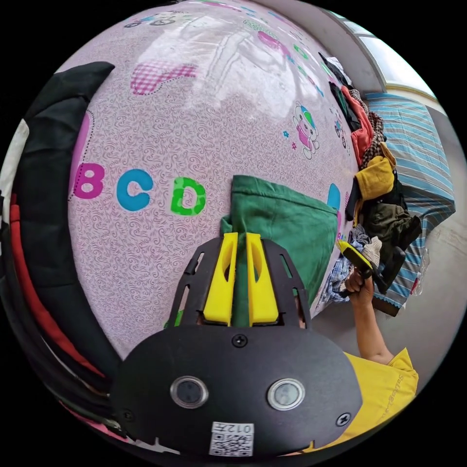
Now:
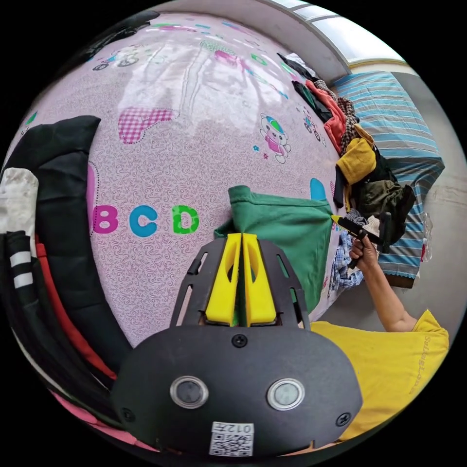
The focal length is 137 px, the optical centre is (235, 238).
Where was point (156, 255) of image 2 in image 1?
[143, 236]
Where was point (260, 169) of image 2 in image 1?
[286, 158]
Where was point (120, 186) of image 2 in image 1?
[116, 141]
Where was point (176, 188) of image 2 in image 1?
[185, 155]
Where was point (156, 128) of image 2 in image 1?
[176, 83]
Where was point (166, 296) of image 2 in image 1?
[148, 289]
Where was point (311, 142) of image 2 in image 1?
[337, 146]
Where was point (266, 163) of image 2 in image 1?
[293, 154]
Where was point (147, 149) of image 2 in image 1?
[159, 103]
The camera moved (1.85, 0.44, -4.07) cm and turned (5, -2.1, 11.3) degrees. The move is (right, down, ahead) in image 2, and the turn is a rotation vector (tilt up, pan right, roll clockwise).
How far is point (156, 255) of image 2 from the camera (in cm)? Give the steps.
Match in image 1: (143, 236)
Lens distortion: too large to triangulate
Estimated depth ≈ 16.5 cm
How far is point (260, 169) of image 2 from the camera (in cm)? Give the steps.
Match in image 1: (286, 158)
Lens distortion: too large to triangulate
Estimated depth ≈ 25.4 cm
